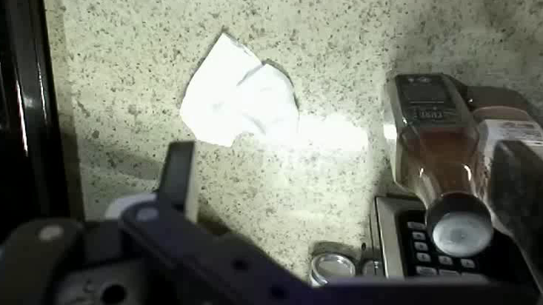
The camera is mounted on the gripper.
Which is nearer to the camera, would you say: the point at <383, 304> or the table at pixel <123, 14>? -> The point at <383, 304> is closer to the camera.
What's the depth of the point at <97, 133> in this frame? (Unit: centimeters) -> 60.9 cm from the camera.
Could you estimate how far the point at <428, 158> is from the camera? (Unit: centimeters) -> About 39.5 cm.
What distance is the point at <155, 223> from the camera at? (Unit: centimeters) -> It's about 11.3 cm away.
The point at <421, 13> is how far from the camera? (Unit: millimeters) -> Close to 506 mm.
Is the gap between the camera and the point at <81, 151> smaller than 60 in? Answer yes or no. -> yes
